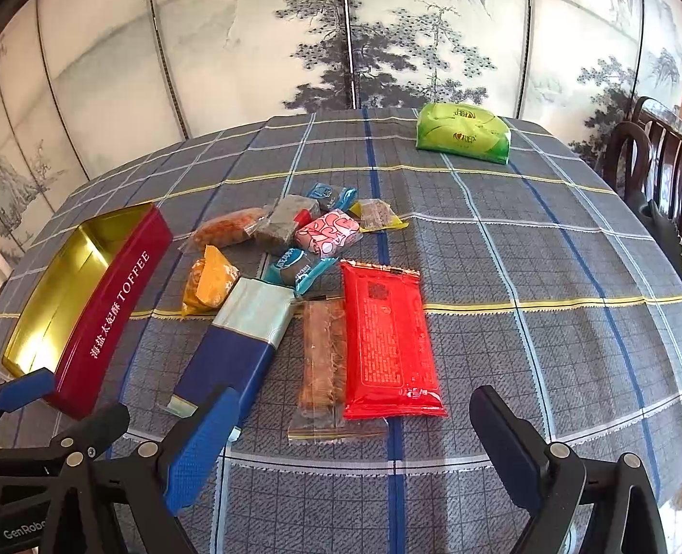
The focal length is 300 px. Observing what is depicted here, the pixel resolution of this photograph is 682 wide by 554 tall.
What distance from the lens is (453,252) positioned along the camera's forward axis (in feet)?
0.817

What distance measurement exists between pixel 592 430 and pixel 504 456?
14.6 cm

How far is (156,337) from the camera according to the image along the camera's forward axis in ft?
0.710

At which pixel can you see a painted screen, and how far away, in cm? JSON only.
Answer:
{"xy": [351, 49], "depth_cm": 56.0}

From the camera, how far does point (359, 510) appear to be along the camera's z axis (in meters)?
0.124

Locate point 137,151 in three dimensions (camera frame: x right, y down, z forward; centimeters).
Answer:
(-66.8, -42.7, 74.2)

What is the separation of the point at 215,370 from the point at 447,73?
81.7 centimetres

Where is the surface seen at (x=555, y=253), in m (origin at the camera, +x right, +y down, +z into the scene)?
(0.212, -0.028, 0.239)

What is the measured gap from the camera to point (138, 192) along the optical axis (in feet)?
1.420

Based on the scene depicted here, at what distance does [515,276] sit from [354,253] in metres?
0.143

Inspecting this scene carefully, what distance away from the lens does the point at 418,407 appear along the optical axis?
152 millimetres

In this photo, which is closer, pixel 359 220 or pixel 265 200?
pixel 359 220

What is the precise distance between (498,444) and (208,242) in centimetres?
28.7

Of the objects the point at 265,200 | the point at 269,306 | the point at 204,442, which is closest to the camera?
the point at 204,442

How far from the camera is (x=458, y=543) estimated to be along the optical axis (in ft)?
0.334

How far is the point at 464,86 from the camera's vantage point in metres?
0.631

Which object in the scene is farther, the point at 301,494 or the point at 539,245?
the point at 539,245

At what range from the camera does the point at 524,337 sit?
0.608 ft
